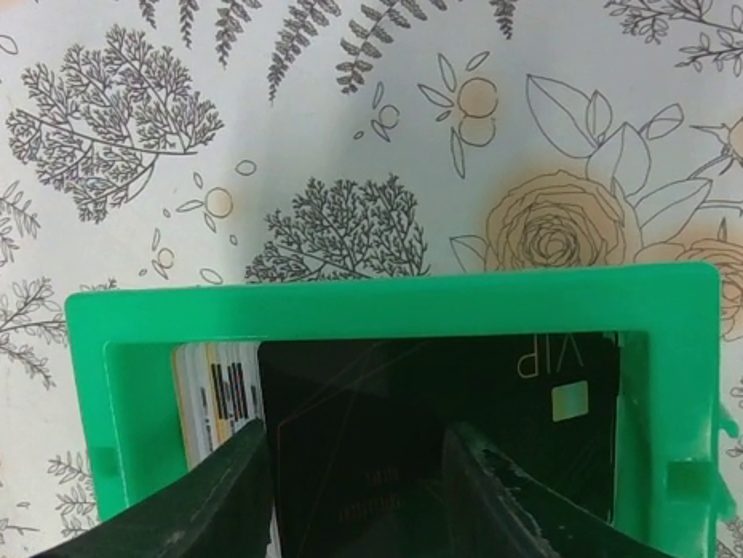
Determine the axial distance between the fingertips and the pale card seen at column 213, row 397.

0.8 cm

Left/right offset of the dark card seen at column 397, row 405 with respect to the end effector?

right 0.8 cm

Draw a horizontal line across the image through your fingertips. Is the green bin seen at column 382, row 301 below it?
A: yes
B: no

B

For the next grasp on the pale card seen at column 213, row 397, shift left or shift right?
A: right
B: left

B

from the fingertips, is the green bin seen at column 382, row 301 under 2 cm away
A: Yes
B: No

B

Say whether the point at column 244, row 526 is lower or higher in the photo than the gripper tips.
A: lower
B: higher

A

